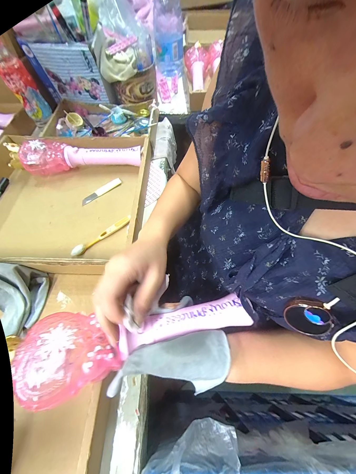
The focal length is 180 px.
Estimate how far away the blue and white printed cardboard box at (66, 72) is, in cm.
49.7
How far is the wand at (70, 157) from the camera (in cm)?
45.9
